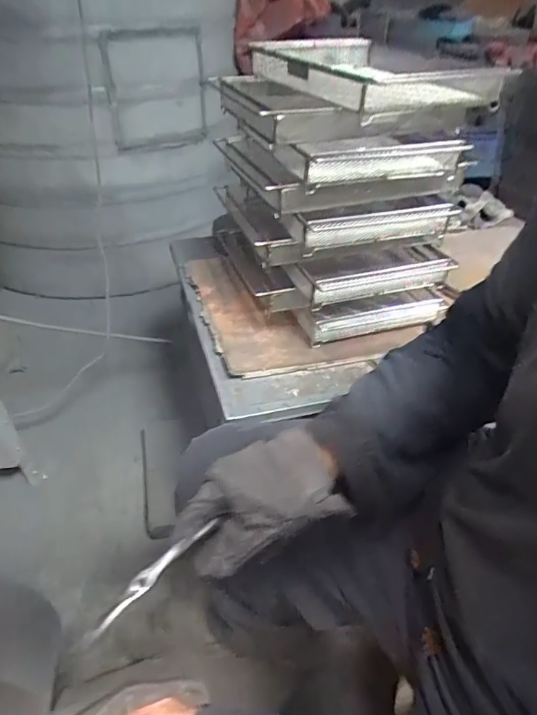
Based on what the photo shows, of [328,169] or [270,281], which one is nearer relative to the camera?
[328,169]

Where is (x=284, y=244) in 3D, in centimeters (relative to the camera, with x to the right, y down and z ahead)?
(2.4, -16.5, 69.7)

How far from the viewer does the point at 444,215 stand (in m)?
0.722

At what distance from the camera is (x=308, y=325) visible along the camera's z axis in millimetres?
850

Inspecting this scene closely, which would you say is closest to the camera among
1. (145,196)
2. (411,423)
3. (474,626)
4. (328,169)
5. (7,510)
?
(474,626)

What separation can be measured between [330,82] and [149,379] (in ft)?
2.789

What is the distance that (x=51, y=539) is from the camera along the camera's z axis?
0.998 m

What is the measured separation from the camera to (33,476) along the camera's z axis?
111.4cm

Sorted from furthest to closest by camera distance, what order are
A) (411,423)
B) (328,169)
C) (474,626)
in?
(328,169)
(411,423)
(474,626)

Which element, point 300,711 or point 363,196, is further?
point 300,711

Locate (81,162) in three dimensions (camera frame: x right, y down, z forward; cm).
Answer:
(-58.6, -61.1, 149.8)

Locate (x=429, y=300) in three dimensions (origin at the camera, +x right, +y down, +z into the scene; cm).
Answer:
(27.0, -9.6, 80.2)

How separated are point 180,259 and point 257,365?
49.6 centimetres

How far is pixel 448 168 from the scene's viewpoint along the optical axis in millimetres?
706

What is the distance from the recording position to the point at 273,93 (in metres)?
0.785

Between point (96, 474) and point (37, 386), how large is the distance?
496mm

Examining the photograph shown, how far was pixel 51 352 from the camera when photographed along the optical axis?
4.695ft

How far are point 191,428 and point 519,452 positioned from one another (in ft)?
3.428

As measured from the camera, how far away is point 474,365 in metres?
0.453

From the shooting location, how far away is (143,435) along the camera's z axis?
1.197 meters

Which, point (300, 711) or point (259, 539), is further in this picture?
point (300, 711)

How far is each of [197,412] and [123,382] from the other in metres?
0.210

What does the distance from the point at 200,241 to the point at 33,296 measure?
900 millimetres
